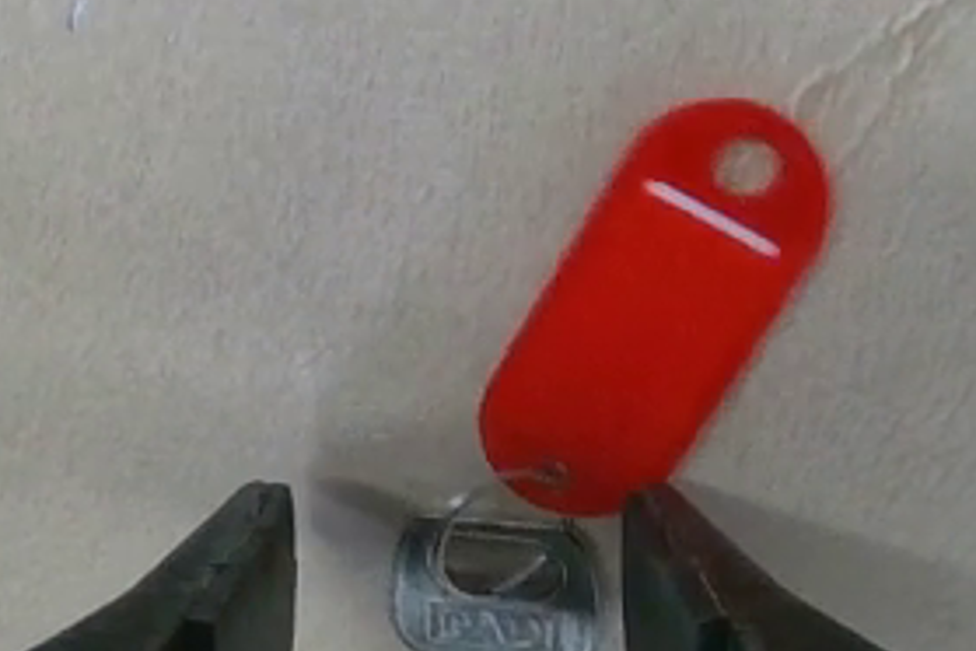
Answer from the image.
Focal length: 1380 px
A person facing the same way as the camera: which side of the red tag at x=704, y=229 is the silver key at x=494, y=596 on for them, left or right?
left
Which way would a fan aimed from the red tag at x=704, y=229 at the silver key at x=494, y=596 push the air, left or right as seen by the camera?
left
